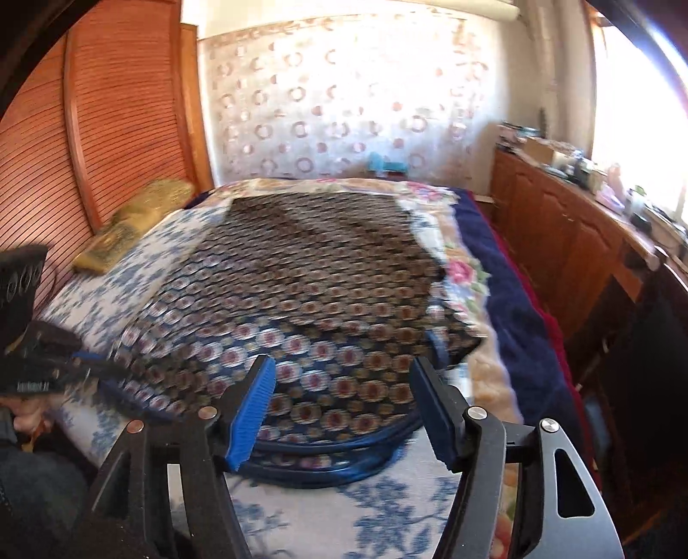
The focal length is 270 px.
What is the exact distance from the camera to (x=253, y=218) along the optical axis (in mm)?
361

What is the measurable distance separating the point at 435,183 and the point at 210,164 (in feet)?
6.422

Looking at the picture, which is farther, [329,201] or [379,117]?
[379,117]

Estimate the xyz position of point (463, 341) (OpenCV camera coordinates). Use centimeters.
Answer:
(9.0, 3.0, 18.6)

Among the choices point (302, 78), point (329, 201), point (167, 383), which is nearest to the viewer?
point (167, 383)

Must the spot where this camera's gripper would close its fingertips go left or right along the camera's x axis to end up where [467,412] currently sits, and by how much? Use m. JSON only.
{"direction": "right", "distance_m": 0.038}

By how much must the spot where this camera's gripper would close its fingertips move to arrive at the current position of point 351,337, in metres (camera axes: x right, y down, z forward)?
(0.007, -0.009, 0.073)

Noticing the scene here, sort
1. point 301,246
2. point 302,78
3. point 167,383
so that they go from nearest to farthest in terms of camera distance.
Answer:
point 167,383
point 301,246
point 302,78

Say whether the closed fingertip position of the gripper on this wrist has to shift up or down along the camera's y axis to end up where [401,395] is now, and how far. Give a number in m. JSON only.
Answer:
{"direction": "down", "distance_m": 0.028}

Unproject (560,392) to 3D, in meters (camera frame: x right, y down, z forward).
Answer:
(0.468, 0.197, 0.418)

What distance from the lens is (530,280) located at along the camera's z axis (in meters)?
1.370

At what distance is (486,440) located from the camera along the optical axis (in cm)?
6.1

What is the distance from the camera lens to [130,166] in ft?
2.735

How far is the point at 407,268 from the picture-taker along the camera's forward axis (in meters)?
0.256

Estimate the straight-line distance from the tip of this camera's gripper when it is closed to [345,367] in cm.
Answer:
6.0

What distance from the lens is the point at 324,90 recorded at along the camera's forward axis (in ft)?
5.394

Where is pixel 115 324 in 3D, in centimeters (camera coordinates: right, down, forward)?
(-27.7, 3.1, 25.6)

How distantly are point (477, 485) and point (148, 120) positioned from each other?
1494 mm

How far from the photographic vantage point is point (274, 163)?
206.0cm

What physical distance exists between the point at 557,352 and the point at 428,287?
0.536m

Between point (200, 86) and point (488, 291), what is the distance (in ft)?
8.526

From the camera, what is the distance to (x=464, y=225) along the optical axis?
103.0 cm

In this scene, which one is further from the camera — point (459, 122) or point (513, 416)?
point (459, 122)

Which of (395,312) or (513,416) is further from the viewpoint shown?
(513,416)

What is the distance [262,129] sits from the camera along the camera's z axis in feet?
6.161

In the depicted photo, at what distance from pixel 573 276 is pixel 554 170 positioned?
66.3 cm

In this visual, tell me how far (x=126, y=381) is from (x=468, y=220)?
4.067ft
